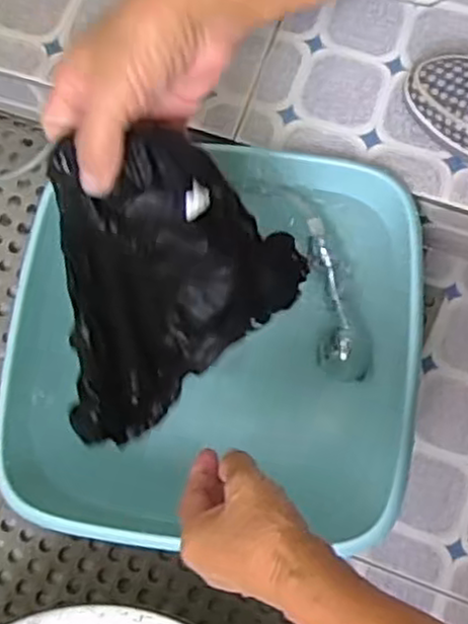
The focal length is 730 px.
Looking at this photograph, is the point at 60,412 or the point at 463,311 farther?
the point at 463,311

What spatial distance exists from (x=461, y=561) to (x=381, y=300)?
0.241m

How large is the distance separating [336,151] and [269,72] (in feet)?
0.322

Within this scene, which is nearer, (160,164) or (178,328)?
(160,164)

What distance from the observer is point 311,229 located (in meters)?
0.626

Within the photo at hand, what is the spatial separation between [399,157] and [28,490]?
402 mm

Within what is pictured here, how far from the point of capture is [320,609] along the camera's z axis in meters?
0.366

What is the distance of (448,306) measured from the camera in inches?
27.18

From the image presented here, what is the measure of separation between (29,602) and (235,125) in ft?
1.480

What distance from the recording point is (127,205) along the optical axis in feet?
1.376

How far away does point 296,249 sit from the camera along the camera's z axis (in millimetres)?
629

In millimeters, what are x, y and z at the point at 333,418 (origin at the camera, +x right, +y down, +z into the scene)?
(87, 92, 628)

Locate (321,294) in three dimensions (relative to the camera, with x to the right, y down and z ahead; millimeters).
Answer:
(77, -16, 630)

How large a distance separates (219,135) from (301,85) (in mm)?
86

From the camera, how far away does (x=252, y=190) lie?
63.5 cm

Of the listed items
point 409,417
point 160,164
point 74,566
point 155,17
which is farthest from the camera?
point 74,566

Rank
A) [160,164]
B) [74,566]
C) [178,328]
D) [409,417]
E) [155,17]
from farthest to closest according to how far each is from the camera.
[74,566]
[409,417]
[178,328]
[160,164]
[155,17]

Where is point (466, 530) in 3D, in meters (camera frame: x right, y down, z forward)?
(0.206, 0.193, 0.639)

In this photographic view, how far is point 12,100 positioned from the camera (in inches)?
28.83

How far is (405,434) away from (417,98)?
27.8 centimetres

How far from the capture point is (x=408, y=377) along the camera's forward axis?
0.616 metres

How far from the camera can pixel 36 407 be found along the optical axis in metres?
0.607

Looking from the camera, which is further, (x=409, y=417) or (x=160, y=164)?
(x=409, y=417)
